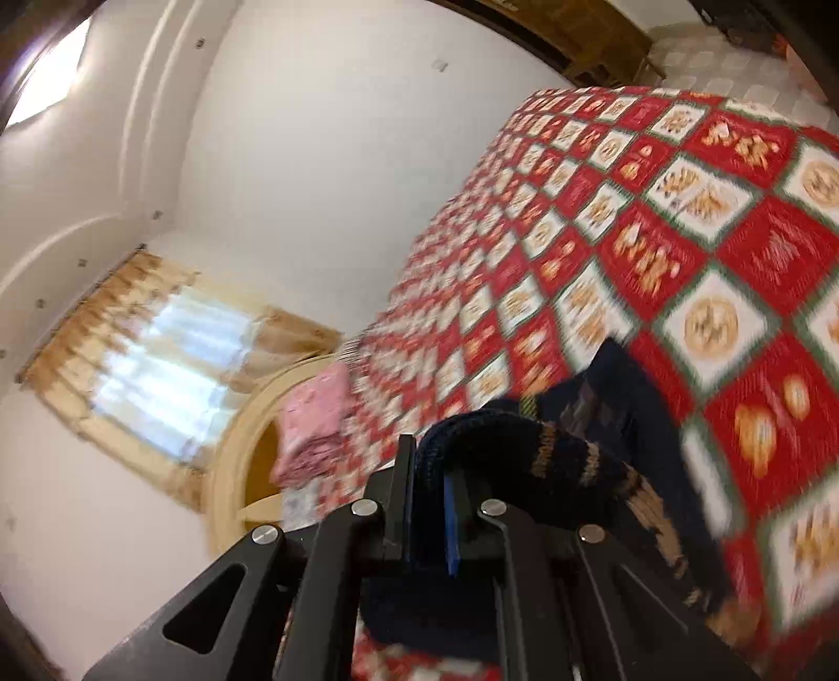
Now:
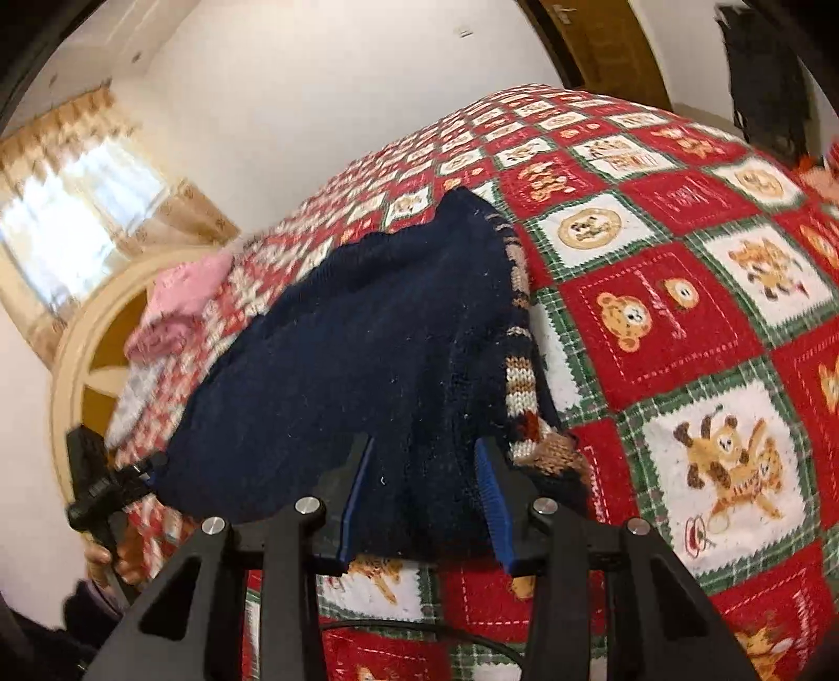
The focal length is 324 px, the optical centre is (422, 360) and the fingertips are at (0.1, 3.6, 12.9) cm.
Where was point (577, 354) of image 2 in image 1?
[723, 487]
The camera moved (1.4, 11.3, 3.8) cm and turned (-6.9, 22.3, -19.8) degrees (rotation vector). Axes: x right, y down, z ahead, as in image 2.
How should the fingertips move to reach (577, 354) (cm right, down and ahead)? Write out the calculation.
Match in image 1: (723, 487)
Lens distortion: too large to triangulate
Estimated depth ≈ 15.5 cm
Right of the camera ≈ 8.1 cm
Down from the camera ≈ -0.3 cm
Offset = (right, down, depth) - fingertips = (8.1, -0.3, 15.5) - (0.1, 3.6, 12.9) = (8.0, -3.9, 2.6) cm
Between the fingers? no
